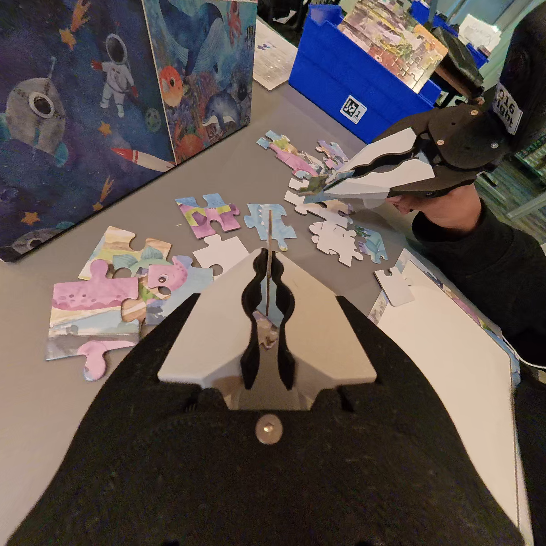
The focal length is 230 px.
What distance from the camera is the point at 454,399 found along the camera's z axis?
23.3cm

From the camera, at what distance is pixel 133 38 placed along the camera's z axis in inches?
5.85

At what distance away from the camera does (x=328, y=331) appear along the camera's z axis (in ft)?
0.26

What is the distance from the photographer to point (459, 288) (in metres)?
0.34

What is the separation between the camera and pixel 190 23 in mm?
180

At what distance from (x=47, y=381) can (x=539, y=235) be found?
459.4cm

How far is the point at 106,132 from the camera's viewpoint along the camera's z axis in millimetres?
157

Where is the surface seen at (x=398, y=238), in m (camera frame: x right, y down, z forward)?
(0.184, -0.051, 0.336)

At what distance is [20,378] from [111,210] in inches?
4.79

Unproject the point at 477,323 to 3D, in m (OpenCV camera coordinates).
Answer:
(0.281, 0.070, 0.314)

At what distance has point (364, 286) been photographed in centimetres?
26.0

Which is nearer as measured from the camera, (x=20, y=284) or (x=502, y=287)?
(x=20, y=284)

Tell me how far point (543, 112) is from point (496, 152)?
34 mm

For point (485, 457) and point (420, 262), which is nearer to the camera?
point (485, 457)

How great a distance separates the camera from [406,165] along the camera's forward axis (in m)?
0.22

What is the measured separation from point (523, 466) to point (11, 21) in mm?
488

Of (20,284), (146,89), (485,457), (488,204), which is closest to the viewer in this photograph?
(20,284)

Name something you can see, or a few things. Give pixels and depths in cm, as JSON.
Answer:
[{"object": "blue bin", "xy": [339, 74], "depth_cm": 39.3}, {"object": "cream puzzle tray", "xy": [443, 354], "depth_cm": 25.8}, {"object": "grey table", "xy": [59, 399], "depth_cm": 12.2}]
